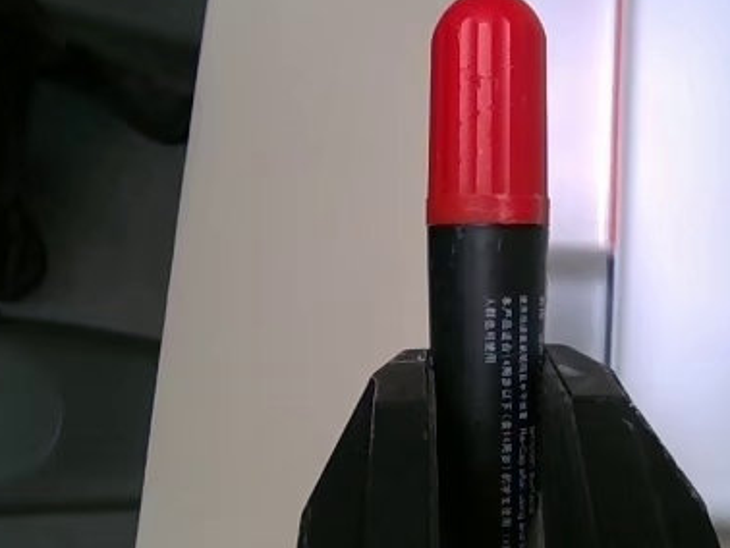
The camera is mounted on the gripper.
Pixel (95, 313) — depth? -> Roughly 1002mm
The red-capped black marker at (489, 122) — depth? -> Roughly 107mm
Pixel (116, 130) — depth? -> Roughly 1051mm
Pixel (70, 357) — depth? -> Roughly 361mm
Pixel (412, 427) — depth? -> Roughly 95mm
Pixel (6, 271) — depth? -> Roughly 377mm
